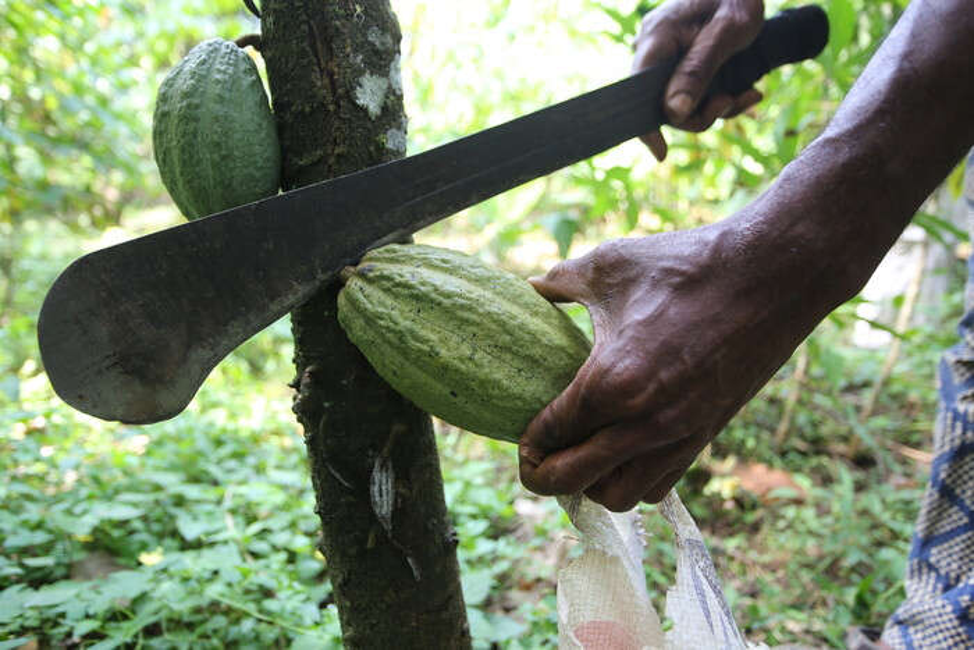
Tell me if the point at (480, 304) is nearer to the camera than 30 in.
Yes.

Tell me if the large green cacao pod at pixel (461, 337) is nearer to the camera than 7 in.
No.

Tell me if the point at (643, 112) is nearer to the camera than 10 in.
No.

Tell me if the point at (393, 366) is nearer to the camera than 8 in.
No.

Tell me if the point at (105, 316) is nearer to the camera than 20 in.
Yes.

